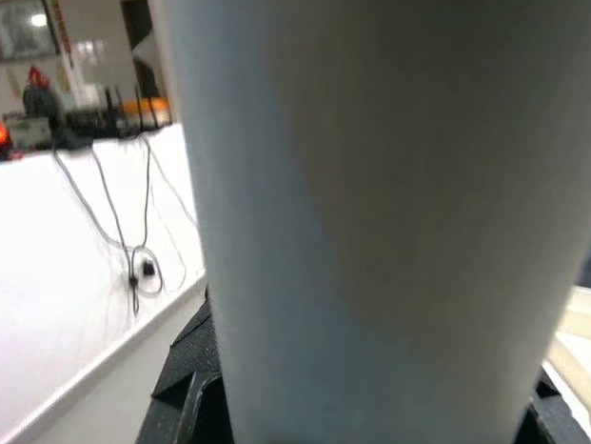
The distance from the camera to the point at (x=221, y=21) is 4.0 centimetres.
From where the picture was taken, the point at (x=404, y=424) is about 5.7 centimetres away.
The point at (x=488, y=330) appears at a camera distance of 5.1 centimetres.
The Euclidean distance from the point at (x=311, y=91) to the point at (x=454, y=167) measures 1.7 centimetres.
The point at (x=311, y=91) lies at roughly 4.0 centimetres from the camera.
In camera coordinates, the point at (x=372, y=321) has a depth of 5.0 centimetres.
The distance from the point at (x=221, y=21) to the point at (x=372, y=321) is 4.0 centimetres.
